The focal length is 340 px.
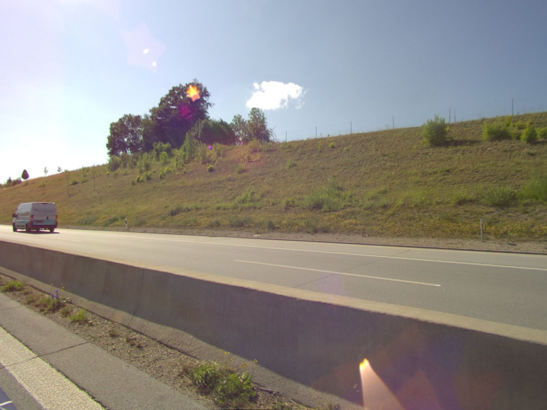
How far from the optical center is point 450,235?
16152mm

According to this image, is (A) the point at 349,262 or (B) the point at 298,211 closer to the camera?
(A) the point at 349,262

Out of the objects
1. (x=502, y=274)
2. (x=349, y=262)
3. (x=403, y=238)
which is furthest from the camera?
(x=403, y=238)

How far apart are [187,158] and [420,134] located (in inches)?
1601

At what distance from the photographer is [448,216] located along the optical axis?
17.8m

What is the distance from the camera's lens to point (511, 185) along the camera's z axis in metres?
18.4

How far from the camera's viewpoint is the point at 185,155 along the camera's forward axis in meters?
59.8

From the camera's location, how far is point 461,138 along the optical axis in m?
28.6

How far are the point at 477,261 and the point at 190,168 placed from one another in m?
48.6

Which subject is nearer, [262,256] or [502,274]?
[502,274]

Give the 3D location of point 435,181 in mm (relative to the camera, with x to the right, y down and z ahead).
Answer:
(10083, -1463, 22270)

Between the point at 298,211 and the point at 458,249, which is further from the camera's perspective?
the point at 298,211

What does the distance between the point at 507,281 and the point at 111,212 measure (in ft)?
137

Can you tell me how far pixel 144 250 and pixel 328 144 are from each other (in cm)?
2971

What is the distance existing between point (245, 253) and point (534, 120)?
26.3 m

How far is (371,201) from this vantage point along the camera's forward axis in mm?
21461

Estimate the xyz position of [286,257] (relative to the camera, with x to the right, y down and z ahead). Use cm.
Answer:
(42, 171, 1160)

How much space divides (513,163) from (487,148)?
3.75 m

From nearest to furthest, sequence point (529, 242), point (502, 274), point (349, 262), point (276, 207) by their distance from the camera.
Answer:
point (502, 274) < point (349, 262) < point (529, 242) < point (276, 207)

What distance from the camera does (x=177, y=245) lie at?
15946 mm

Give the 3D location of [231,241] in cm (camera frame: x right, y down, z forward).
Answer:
(-232, 190, 1844)

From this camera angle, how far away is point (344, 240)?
17.6m

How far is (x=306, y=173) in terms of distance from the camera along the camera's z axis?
105ft
